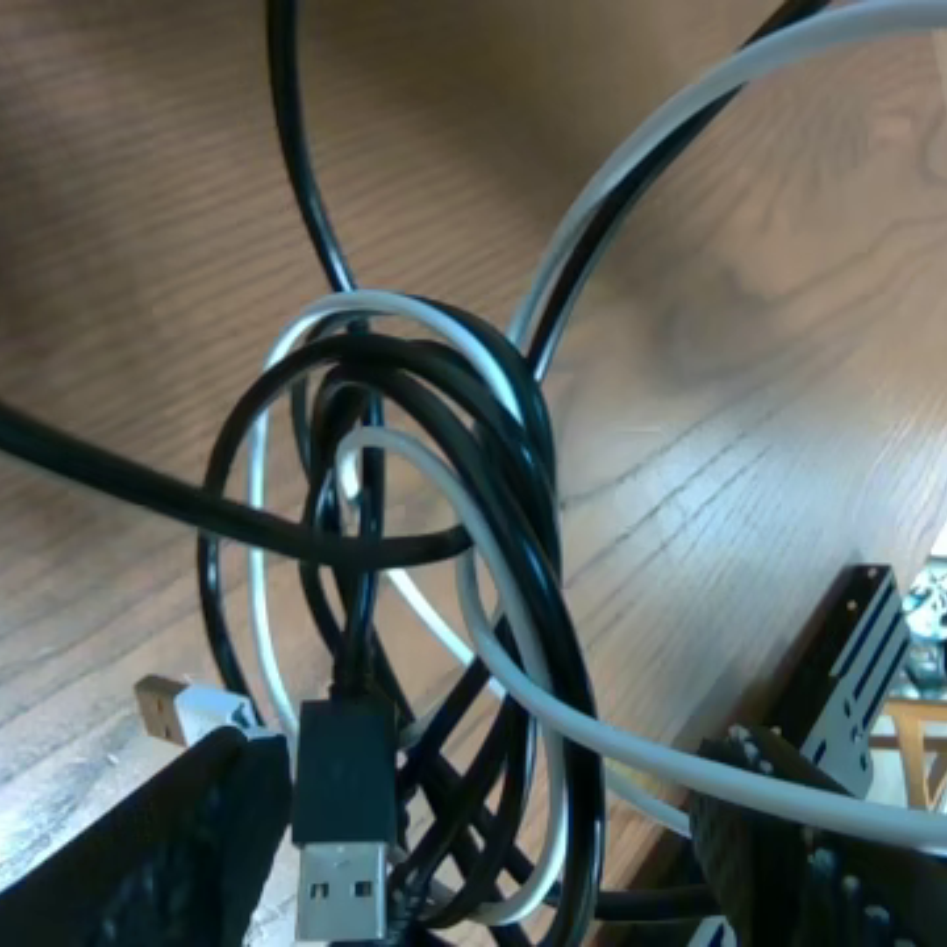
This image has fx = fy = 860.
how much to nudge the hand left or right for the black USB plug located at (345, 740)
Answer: 1.9 cm to the left
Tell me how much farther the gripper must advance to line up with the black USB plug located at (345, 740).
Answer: 1.4 cm
